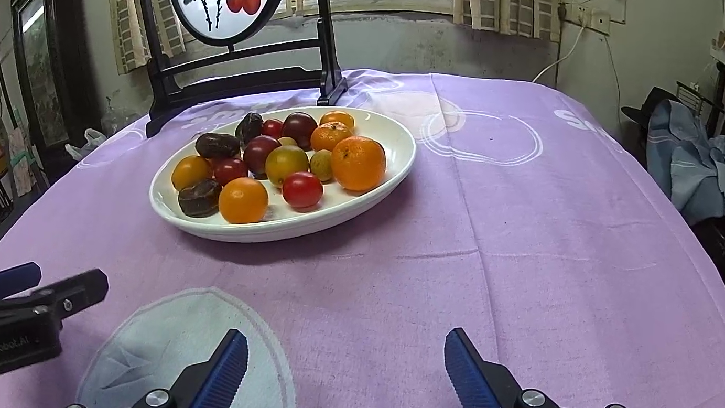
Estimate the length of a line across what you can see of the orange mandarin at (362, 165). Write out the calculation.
Physical span: about 4.5 cm
Edges: (331, 165), (386, 165)
Apparent span = 386 - 331 = 55 px
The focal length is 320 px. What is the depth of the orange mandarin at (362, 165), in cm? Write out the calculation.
Depth = focal length * physical span / apparent span = 320 * 4.5 / 55 = 26.2 cm
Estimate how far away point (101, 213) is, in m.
0.305
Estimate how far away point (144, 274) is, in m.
0.227
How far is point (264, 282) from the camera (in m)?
0.213
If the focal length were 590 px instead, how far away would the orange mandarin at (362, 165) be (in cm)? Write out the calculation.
Depth = focal length * physical span / apparent span = 590 * 4.5 / 55 = 48.3 cm
